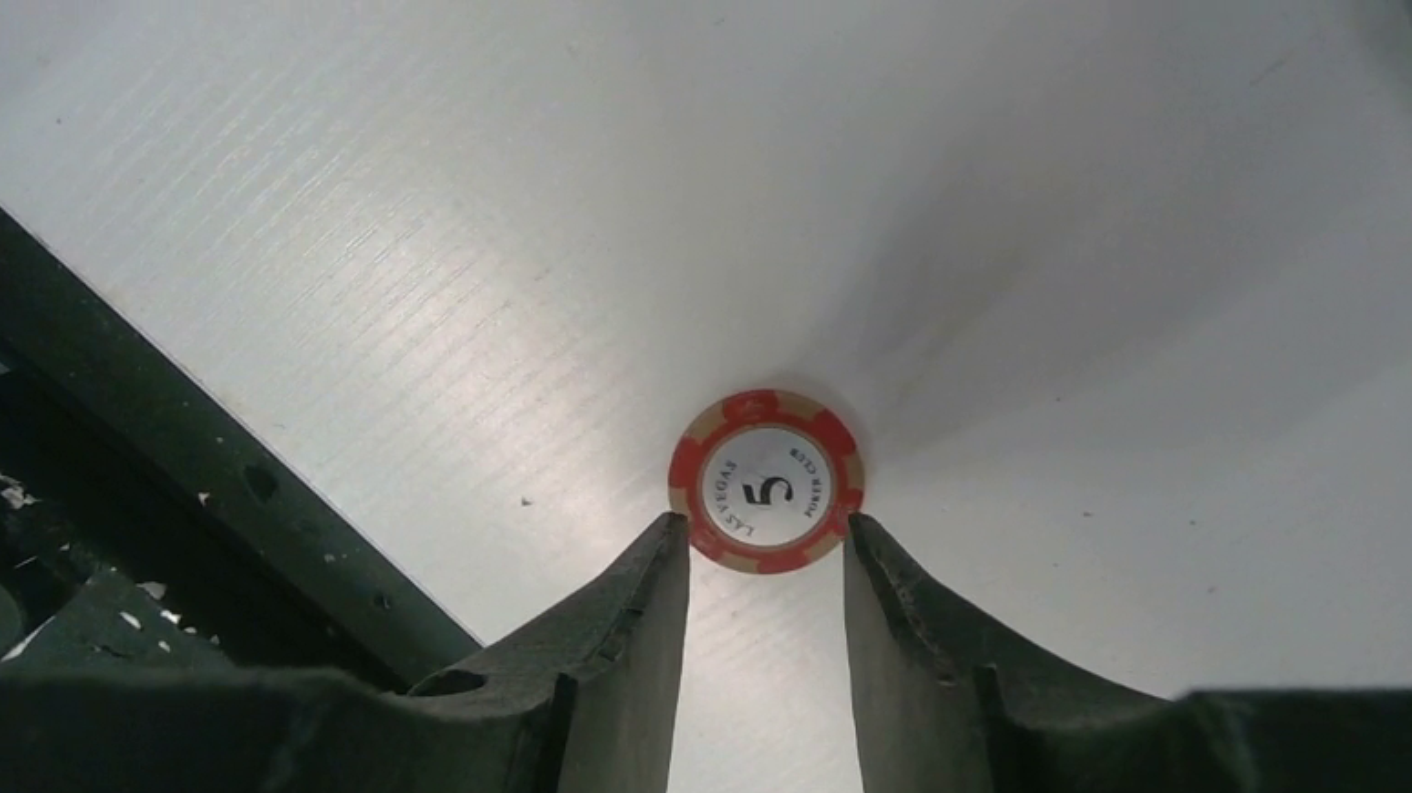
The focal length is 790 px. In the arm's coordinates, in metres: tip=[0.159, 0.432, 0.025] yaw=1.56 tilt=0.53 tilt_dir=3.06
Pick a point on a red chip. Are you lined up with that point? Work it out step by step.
Red chip: pixel (765, 478)
Going straight down, the gripper lands at: (764, 506)
Offset right in the image ≈ 0.000 m
Offset up in the image ≈ 0.006 m
Image right, in the arm's axes = (cos(yaw), sin(yaw)) = (cos(1.56), sin(1.56)) = (0.011, 1.000)
Image up, in the arm's axes = (-sin(yaw), cos(yaw)) = (-1.000, 0.011)
Move = offset right · image right + offset up · image up = 0.000 · (0.011, 1.000) + 0.006 · (-1.000, 0.011) = (-0.006, 0.000) m
New position = tip + move = (0.159, 0.432) + (-0.006, 0.000) = (0.153, 0.432) m
Length of the move = √((-0.006)² + 0.000²) = 0.006 m
Lined up (within 0.02 m)? 0.006 < 0.02, so yes
